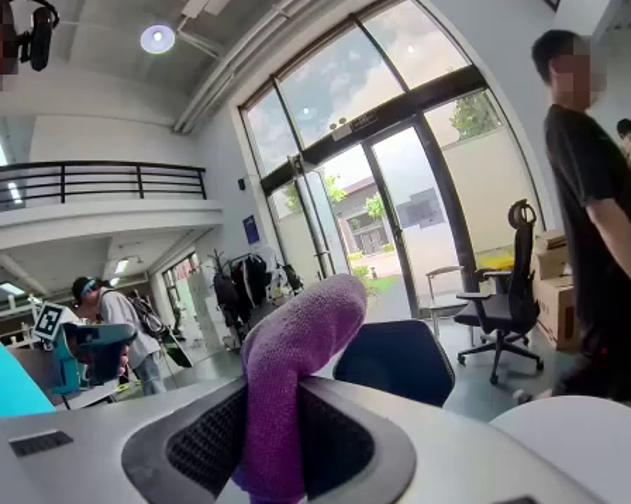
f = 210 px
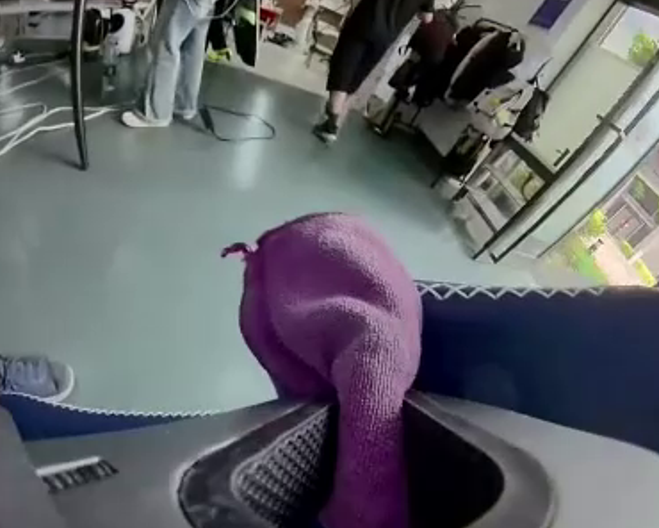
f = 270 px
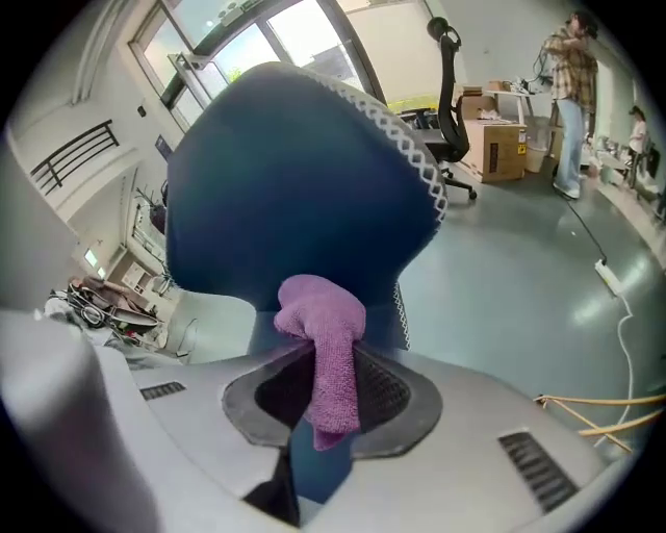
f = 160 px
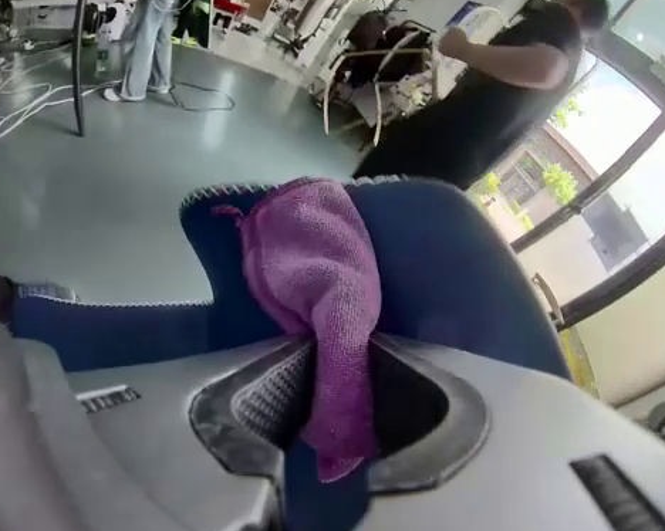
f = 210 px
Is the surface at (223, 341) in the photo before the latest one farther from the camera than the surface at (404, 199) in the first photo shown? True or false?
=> false
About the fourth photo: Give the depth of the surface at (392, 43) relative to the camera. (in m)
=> 1.49m
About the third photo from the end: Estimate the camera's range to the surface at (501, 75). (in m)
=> 1.61m
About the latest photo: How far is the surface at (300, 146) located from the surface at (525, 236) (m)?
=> 2.07m
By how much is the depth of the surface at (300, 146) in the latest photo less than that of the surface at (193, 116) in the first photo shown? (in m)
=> 1.96m
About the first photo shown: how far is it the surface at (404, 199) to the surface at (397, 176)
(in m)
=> 0.29m
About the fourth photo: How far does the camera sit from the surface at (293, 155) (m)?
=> 1.46m
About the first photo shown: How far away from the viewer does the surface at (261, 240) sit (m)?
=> 3.45m
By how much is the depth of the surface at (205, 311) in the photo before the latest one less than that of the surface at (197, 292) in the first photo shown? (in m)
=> 2.43m
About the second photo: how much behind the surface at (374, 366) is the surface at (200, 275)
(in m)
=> 0.81m
